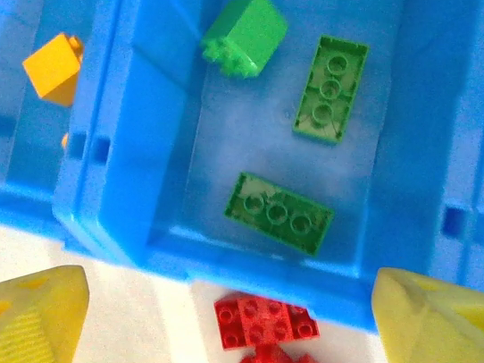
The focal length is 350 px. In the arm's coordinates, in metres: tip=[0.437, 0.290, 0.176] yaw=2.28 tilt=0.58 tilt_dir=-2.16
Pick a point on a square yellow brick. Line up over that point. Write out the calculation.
Square yellow brick: pixel (52, 68)
Spot straight below the gripper: (265, 228)
Offset right in the picture ≈ -0.147 m
Offset up in the picture ≈ 0.109 m
Picture right, in the arm's axes = (cos(yaw), sin(yaw)) = (cos(2.28), sin(2.28)) = (-0.651, 0.759)
Picture up, in the arm's axes = (-sin(yaw), cos(yaw)) = (-0.759, -0.651)
Move = offset right × picture right + offset up × picture up = -0.147 × (-0.651, 0.759) + 0.109 × (-0.759, -0.651) = (0.013, -0.183) m
Target = tip + move = (0.437, 0.290) + (0.013, -0.183) = (0.450, 0.107) m
Distance to move = √(0.013² + (-0.183)²) = 0.183 m
Lined up already (within 0.02 m)? 0.183 ≥ 0.02, so no
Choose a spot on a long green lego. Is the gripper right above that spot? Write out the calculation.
Long green lego: pixel (242, 39)
Spot straight below the gripper: (265, 228)
Offset right in the picture ≈ -0.012 m
Offset up in the picture ≈ 0.117 m
Picture right, in the arm's axes = (cos(yaw), sin(yaw)) = (cos(2.28), sin(2.28)) = (-0.651, 0.759)
Picture up, in the arm's axes = (-sin(yaw), cos(yaw)) = (-0.759, -0.651)
Move = offset right × picture right + offset up × picture up = -0.012 × (-0.651, 0.759) + 0.117 × (-0.759, -0.651) = (-0.081, -0.085) m
Target = tip + move = (0.437, 0.290) + (-0.081, -0.085) = (0.356, 0.205) m
Distance to move = √((-0.081)² + (-0.085)²) = 0.117 m
Lined up (within 0.02 m)? 0.117 ≥ 0.02, so no
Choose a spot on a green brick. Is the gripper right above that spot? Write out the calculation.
Green brick: pixel (284, 215)
Spot straight below the gripper: (265, 228)
Offset right in the picture ≈ 0.012 m
Offset up in the picture ≈ 0.008 m
Picture right, in the arm's axes = (cos(yaw), sin(yaw)) = (cos(2.28), sin(2.28)) = (-0.651, 0.759)
Picture up, in the arm's axes = (-sin(yaw), cos(yaw)) = (-0.759, -0.651)
Move = offset right × picture right + offset up × picture up = 0.012 × (-0.651, 0.759) + 0.008 × (-0.759, -0.651) = (-0.014, 0.004) m
Target = tip + move = (0.437, 0.290) + (-0.014, 0.004) = (0.423, 0.294) m
Distance to move = √((-0.014)² + 0.004²) = 0.015 m
Lined up (within 0.02 m)? 0.015 < 0.02, so yes
